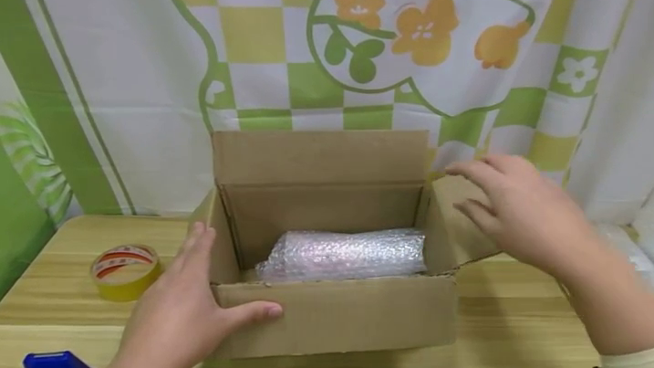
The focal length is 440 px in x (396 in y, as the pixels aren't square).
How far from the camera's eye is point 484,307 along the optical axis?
1.998 ft

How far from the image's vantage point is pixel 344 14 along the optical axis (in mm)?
545

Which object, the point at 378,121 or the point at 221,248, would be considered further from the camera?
the point at 378,121

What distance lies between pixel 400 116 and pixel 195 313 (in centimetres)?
41.6

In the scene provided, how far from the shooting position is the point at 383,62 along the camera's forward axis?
58.3 cm

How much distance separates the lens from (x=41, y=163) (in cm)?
76.6

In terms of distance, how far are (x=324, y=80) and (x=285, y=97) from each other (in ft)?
0.192

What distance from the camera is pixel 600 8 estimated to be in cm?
53.2

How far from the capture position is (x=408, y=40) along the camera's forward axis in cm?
57.4

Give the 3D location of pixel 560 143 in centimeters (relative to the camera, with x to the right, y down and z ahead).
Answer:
(35.6, -6.9, 64.6)

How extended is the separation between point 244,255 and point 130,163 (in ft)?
0.845

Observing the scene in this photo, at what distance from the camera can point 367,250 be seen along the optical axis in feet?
1.798

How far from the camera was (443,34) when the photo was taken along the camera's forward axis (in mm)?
563

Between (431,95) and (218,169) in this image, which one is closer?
(218,169)

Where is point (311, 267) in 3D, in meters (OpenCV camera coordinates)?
(-0.019, 0.118, 0.559)

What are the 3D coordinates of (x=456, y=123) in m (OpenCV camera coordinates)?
(0.184, -0.095, 0.616)

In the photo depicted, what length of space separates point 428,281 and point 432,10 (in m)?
0.370

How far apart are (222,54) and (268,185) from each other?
0.188 meters

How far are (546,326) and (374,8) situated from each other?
51.9 cm

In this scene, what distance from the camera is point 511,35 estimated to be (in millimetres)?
529
